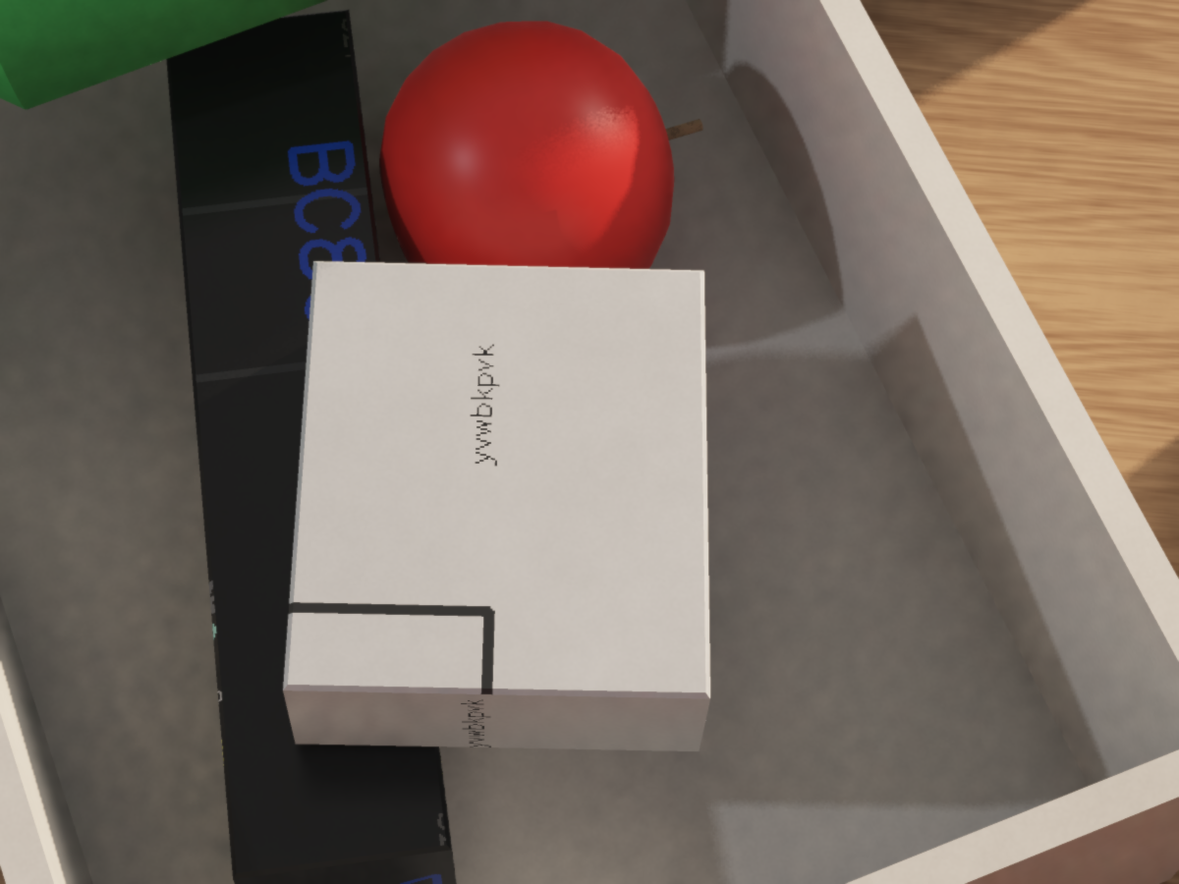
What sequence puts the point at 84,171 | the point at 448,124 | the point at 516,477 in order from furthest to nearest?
the point at 84,171 → the point at 448,124 → the point at 516,477

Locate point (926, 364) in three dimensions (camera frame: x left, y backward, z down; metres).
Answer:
(-0.067, -0.473, -0.015)

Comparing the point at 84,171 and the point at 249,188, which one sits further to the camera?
the point at 84,171

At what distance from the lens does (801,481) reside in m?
0.494

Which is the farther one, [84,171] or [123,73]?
[84,171]

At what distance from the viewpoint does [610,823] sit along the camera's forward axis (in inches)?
18.18

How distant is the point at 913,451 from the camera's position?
19.59 inches

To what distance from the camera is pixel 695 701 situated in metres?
0.400

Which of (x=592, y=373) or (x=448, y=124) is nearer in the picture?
(x=592, y=373)

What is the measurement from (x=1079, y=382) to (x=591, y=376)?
5.27 inches

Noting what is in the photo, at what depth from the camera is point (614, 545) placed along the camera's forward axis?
41.0cm

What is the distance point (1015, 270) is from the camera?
1.707ft

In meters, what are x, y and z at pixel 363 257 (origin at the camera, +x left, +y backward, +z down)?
(0.044, -0.466, -0.036)

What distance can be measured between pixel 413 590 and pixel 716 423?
4.50 inches

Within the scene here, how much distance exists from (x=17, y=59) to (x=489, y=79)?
89 millimetres

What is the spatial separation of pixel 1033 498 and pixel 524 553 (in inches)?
3.90

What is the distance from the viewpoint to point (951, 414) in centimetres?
46.9

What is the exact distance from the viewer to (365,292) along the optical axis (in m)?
0.431

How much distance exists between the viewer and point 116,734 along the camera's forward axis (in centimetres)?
46.8

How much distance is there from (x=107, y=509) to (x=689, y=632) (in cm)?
14.5

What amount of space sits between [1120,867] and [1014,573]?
6.4 centimetres

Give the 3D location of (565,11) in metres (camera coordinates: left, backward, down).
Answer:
(0.005, -0.545, -0.098)

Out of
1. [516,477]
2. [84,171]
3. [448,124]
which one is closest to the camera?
[516,477]
